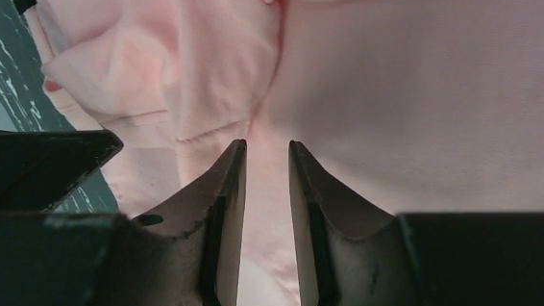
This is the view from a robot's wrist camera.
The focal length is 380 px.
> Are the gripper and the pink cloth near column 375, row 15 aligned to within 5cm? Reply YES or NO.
NO
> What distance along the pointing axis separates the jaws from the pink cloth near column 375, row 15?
I'd say 0.8cm.
